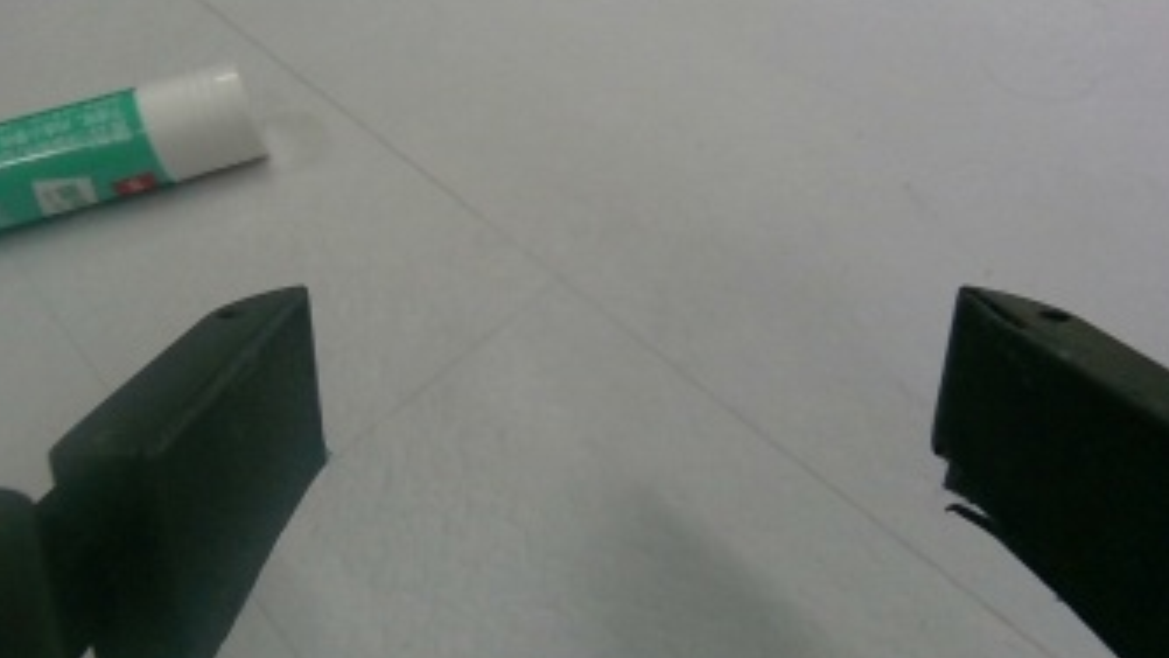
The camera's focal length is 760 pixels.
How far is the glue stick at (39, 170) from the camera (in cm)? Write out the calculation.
Physical size ≈ 2.4 cm
Edges: (24, 117), (52, 215)
Apparent size = √((52 - 24)² + (215 - 117)²) = 102 px
Depth = focal length · physical size / apparent size = 760 · 2.4 / 102 = 17.9 cm
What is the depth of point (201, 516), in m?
0.068
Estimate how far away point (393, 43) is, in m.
0.245
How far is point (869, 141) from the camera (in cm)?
21.4
